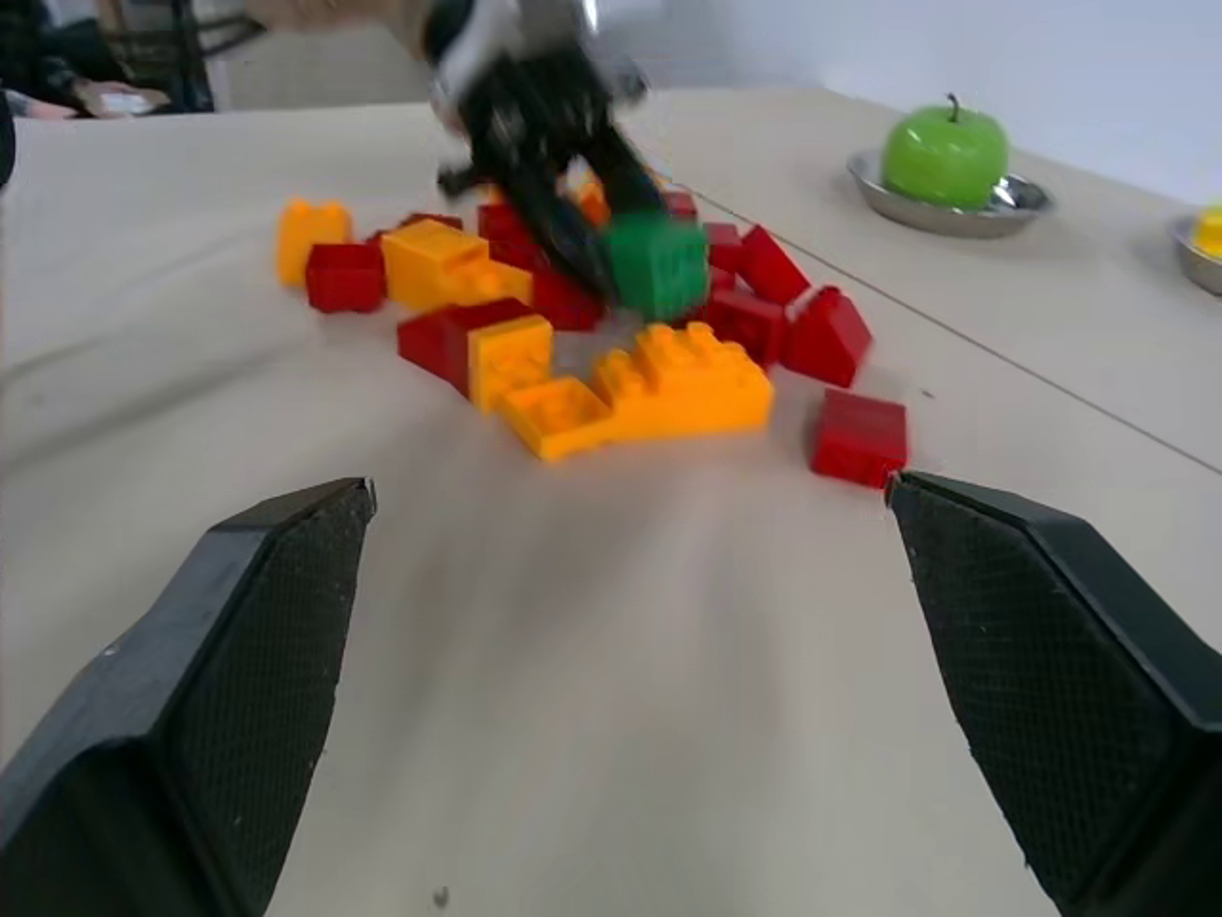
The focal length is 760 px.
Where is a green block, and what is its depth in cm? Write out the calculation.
Pixel: (659, 253)
Opposite edges: (655, 214), (655, 319)
Span in the image = 319 - 214 = 105 px
Actual span ≈ 4.2 cm
Depth = focal length × actual span / span in the image = 760 × 4.2 / 105 = 30.4 cm
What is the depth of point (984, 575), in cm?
8.0
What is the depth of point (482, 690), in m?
0.188
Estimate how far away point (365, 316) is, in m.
0.334
